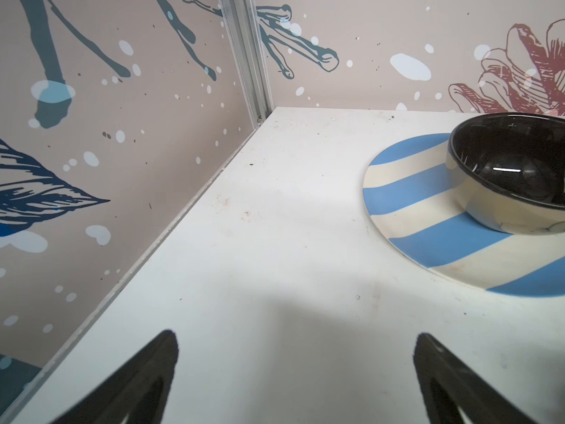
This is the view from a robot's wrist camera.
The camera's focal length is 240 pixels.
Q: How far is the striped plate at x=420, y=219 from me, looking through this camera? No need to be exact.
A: approximately 21 centimeters
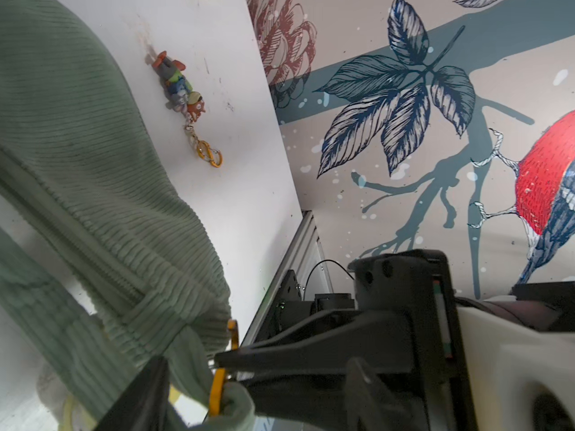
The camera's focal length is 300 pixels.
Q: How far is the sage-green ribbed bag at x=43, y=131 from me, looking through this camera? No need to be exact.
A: approximately 18 centimeters
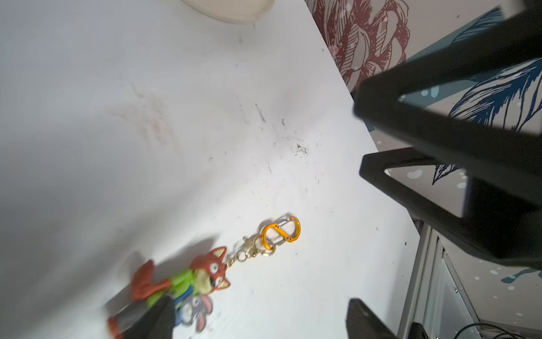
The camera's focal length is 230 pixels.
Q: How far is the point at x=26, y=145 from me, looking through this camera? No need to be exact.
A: approximately 13 centimeters
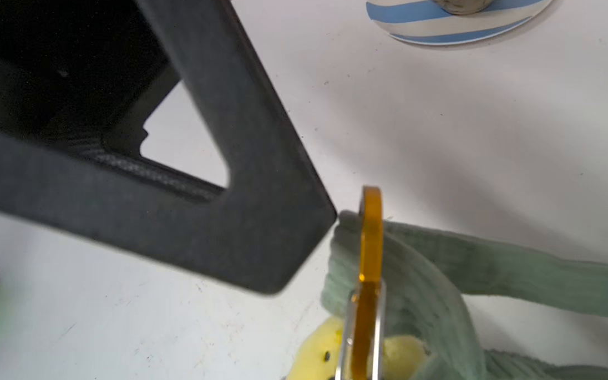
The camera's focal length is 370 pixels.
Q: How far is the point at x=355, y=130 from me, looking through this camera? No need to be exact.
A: approximately 32 centimeters
